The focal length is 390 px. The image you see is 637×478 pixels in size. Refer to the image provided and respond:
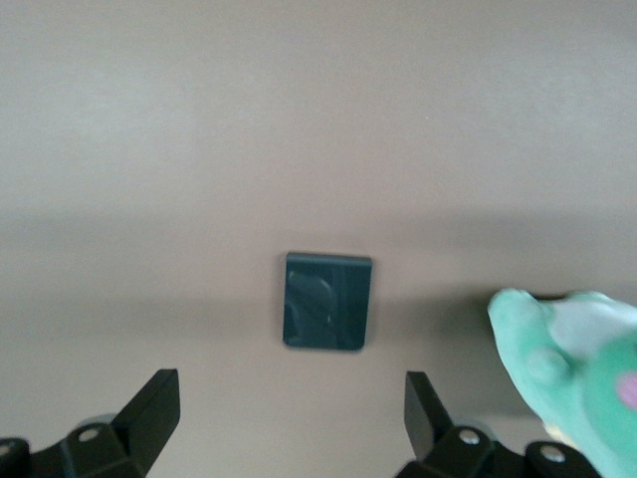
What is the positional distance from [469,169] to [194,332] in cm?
27.5

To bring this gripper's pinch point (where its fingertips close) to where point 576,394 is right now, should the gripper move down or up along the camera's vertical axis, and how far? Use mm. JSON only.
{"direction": "down", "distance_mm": 35}

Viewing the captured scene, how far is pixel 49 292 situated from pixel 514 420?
442mm

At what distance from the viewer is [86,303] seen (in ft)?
1.121

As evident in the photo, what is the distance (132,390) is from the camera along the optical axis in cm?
35.9

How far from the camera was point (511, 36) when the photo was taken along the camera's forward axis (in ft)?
0.959

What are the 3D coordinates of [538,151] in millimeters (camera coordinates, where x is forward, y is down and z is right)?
(309, -72, 176)

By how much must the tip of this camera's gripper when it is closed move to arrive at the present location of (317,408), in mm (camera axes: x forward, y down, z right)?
(196, 98, 7)

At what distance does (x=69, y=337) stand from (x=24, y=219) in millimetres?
111

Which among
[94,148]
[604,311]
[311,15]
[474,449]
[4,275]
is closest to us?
[474,449]

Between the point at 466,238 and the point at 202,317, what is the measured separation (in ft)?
0.786

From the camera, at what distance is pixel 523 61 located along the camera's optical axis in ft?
0.971

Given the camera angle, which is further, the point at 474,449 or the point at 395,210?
the point at 395,210

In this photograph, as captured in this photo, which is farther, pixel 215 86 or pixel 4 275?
pixel 4 275

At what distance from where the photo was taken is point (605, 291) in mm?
331

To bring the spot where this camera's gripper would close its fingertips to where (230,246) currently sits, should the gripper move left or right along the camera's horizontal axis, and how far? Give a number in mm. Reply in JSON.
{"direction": "left", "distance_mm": 67}

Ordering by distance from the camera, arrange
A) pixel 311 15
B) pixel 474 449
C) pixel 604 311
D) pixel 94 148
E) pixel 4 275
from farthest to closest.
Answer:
1. pixel 4 275
2. pixel 94 148
3. pixel 311 15
4. pixel 604 311
5. pixel 474 449

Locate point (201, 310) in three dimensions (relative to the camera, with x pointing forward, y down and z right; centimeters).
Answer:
(34.2, 6.2, -10.6)

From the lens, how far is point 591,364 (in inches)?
8.73

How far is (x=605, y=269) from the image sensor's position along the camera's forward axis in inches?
12.89

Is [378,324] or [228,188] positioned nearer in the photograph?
[228,188]

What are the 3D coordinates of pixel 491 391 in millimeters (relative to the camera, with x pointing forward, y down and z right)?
(353, 140, 157)

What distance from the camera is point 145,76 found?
0.991ft

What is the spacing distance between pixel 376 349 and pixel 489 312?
0.103 metres

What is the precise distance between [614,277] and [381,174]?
0.221 meters

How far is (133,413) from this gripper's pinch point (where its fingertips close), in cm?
6.6

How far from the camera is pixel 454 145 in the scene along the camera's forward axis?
30.9 centimetres
